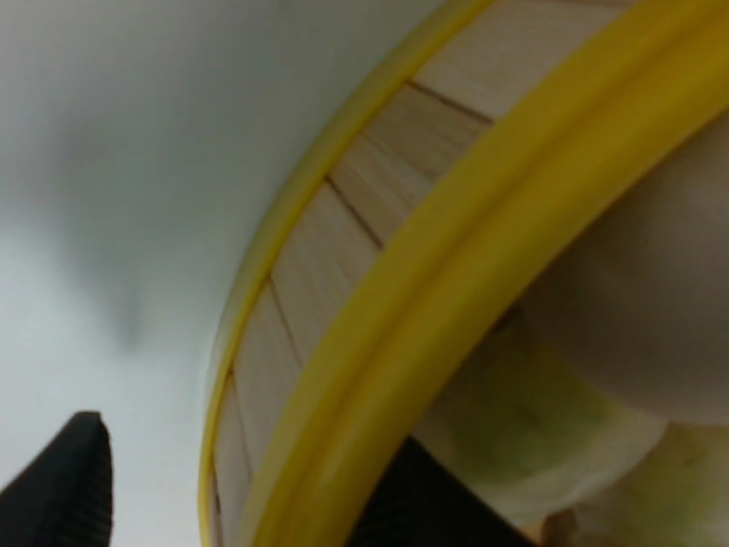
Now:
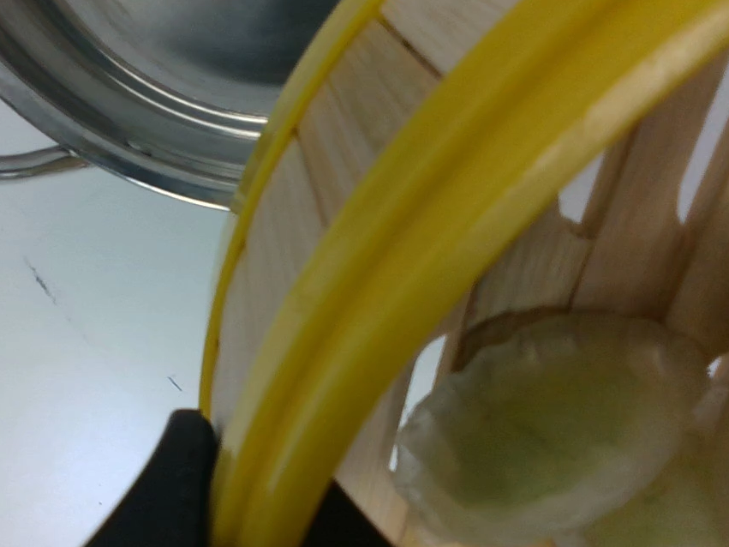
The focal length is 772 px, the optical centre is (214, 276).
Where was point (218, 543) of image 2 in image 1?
on the gripper
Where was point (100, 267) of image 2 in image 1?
out of view
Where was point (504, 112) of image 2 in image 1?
moved
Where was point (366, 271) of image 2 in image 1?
moved
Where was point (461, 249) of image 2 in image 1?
moved
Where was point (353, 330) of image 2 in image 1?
moved
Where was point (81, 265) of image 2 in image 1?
out of view
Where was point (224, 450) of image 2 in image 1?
on the gripper
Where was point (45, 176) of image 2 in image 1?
out of view
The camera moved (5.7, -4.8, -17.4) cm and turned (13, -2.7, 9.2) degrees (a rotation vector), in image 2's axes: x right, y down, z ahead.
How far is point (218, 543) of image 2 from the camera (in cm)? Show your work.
Same point in image 1: it moves with the camera, so can't triangulate
Depth ≈ 8.0 cm
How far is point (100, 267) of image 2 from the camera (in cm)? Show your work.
Same point in image 1: out of view, so can't triangulate
Depth ≈ 29.6 cm
